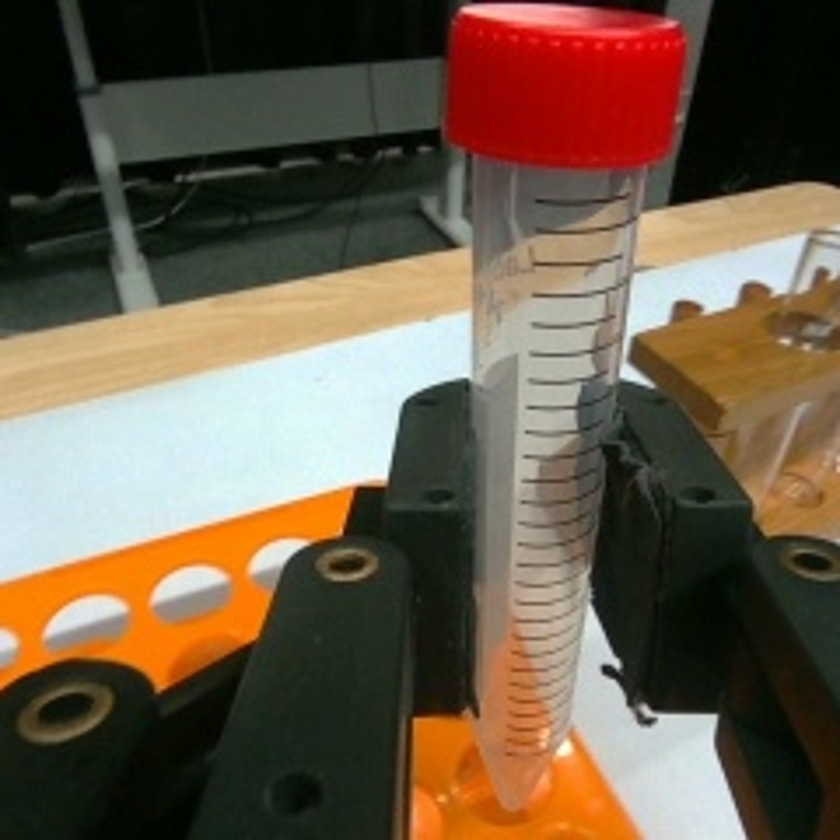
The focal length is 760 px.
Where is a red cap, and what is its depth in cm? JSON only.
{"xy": [561, 71], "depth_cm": 5.7}
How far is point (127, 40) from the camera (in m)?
1.61
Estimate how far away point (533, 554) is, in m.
0.09
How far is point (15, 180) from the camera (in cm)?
183.8
